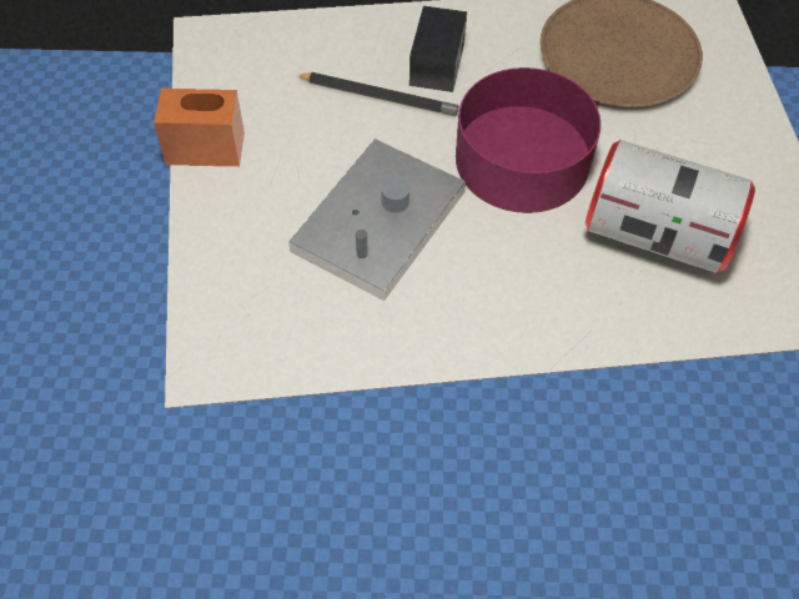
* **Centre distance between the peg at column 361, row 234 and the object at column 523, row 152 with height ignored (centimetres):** 17.1
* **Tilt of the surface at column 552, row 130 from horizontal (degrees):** 0
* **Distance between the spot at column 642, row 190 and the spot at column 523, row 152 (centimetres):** 13.1
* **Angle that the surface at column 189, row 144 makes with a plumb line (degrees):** 0
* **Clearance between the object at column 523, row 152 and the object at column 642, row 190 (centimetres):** 1.2
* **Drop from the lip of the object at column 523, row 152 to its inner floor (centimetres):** 4.4
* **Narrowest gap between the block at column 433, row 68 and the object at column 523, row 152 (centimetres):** 3.9
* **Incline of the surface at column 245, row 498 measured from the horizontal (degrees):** 0
